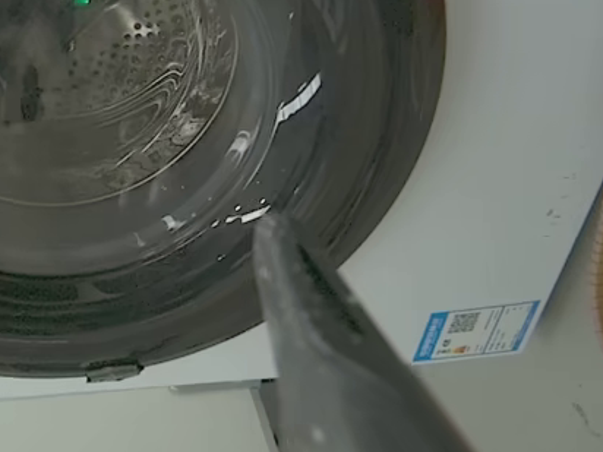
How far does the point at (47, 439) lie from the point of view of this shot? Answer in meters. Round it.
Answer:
about 1.49 m
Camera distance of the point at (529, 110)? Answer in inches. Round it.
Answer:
about 25 in
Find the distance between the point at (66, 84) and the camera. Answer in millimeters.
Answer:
about 518 mm
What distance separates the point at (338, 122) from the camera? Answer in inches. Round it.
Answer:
about 21 in
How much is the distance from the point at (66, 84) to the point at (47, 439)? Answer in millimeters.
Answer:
about 1186 mm
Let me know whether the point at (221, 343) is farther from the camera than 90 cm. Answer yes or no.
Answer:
no
